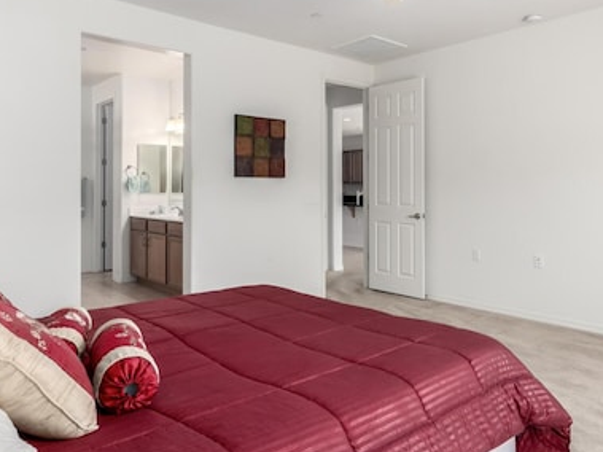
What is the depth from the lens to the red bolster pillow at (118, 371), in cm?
134.2
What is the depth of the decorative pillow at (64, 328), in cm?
170.7
